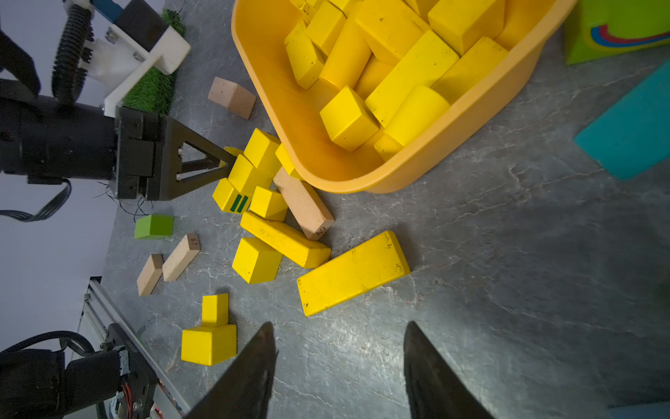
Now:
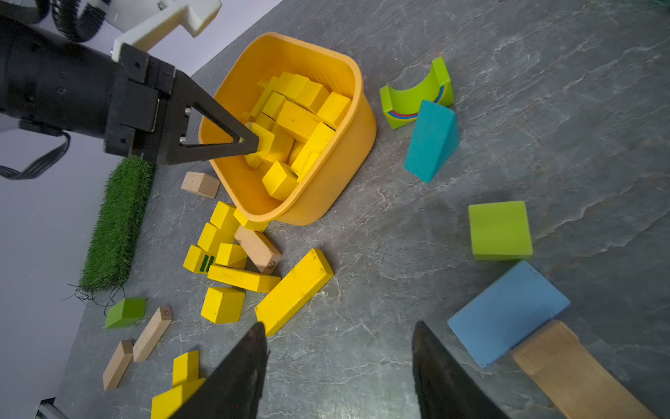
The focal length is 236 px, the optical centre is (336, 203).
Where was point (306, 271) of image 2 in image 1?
[374, 261]
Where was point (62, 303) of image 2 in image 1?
[96, 196]
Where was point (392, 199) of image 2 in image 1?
[534, 190]
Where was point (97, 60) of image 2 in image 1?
moved
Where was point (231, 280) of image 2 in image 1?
[269, 239]
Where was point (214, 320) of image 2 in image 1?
[247, 279]
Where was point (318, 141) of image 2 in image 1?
[421, 69]
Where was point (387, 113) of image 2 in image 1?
[588, 30]
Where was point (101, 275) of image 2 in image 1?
hidden
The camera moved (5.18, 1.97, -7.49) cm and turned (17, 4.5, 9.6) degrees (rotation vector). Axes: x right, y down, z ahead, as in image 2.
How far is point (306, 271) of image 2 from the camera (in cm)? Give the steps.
Same point in image 1: (374, 261)
Lens distortion: small
With the camera's turn undone = (374, 261) rotated by (-17, -4.5, -9.6) degrees = (375, 335)
Parallax in x = 375 - 306 = 69 px
Pixels from centre = 375 - 336 = 39 px
Depth = (focal length * move right - pixels from centre * move ahead) / parallax = (236 * 5.18 - 39 * (-7.49)) / 69 = (1222.48 - (-292.11)) / 69 = 1514.59 / 69 = 22.0 cm
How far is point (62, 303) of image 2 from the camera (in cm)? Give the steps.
Same point in image 1: (96, 196)
Lens distortion: small, but non-square pixels can throw off triangulation
Estimated depth: about 54.9 cm
